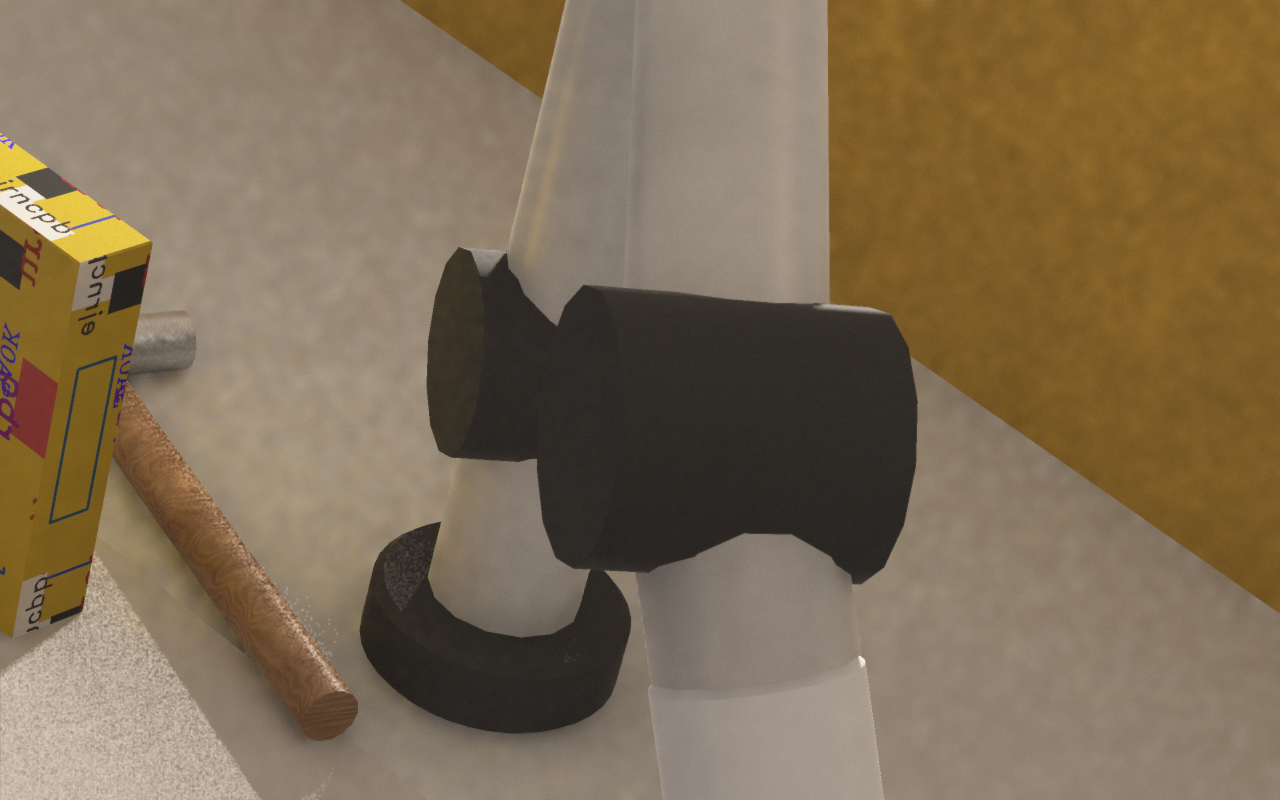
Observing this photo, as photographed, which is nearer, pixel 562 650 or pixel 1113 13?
pixel 562 650

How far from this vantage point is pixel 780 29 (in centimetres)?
124.7

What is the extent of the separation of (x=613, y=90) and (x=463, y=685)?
26.4cm

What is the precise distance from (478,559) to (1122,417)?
0.40 metres

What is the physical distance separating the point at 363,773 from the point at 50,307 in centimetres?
22.3

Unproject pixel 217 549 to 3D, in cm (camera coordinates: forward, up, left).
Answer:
(162.0, -6.2, 17.4)

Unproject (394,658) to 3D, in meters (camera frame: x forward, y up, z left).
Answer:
(1.597, -0.105, 0.100)

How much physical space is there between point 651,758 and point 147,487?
0.804 feet

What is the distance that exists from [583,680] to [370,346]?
0.952 ft

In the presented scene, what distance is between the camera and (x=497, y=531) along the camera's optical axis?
1573 mm

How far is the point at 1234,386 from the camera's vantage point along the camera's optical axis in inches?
70.97

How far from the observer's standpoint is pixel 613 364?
112.5cm

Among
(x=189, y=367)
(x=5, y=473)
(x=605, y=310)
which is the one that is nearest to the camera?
(x=605, y=310)

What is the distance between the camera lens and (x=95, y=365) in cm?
152.4

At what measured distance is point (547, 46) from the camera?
6.786 ft

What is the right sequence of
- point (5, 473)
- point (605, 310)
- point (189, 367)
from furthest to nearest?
point (189, 367) → point (5, 473) → point (605, 310)

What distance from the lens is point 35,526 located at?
154.8 cm

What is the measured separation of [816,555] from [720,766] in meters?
0.07

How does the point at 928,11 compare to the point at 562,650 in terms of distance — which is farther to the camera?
the point at 928,11

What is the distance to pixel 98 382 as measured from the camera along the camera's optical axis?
1.53 m

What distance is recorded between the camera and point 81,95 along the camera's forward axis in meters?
1.97

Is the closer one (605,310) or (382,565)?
(605,310)

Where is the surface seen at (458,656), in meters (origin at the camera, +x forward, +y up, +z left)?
(1.580, -0.103, 0.073)
